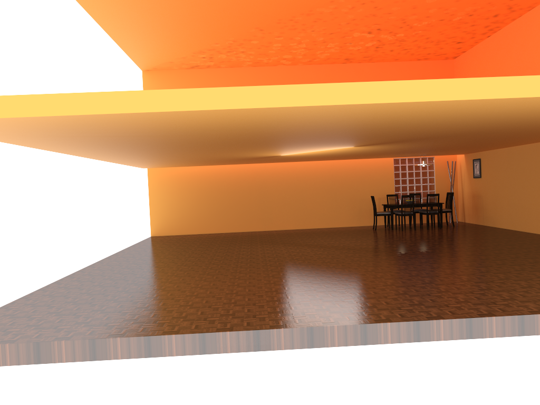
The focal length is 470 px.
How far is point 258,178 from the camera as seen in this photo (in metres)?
12.0

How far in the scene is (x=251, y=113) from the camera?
3.81 meters

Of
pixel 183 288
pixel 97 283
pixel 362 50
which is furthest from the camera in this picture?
pixel 362 50

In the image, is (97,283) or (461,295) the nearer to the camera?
(461,295)

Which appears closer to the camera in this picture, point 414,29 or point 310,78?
point 414,29

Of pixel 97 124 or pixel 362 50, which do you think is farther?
pixel 362 50

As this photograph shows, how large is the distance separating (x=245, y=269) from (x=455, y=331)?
3.27m

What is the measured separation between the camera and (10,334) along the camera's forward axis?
3.82 meters

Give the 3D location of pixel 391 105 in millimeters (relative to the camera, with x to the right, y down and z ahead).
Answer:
(966, -777, 3734)

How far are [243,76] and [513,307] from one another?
936 centimetres

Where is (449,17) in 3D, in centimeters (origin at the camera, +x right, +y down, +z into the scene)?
(341, -353, 891)

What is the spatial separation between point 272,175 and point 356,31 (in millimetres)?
4102

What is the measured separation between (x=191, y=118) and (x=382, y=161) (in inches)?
350

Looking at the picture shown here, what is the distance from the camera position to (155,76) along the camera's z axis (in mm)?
11812

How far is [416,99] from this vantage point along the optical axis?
3.62 metres

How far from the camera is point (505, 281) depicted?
16.2ft

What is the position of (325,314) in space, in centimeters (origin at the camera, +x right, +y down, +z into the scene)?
(48, 95, 400)

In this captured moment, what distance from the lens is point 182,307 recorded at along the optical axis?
4.44 metres

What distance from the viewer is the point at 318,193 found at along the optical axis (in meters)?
12.1

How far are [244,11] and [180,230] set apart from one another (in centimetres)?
584

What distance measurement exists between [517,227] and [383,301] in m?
6.54

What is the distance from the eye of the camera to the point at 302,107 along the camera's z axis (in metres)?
3.64

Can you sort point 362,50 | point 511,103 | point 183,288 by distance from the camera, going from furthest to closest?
point 362,50 > point 183,288 > point 511,103
